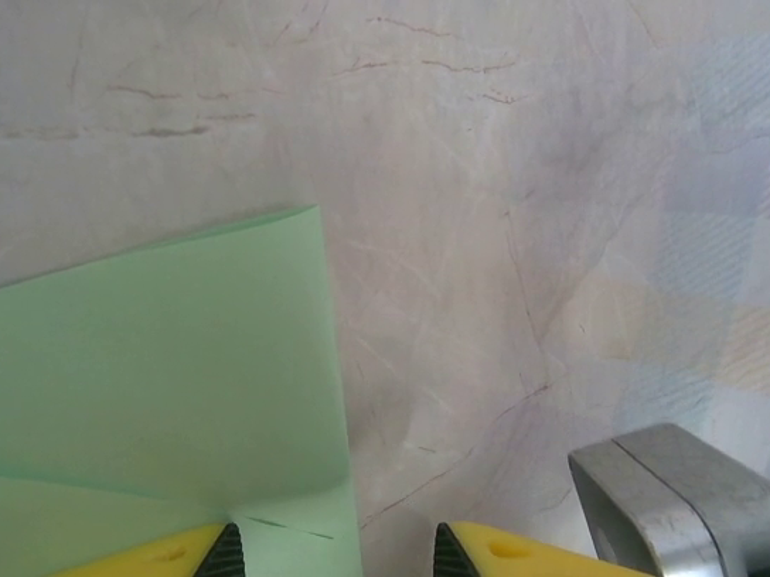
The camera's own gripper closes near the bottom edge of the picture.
the bare metal bracket at (678,511) sideways correction: 2.1 inches right
sensor-to-bare metal bracket at (678,511) distance: 3.4 inches
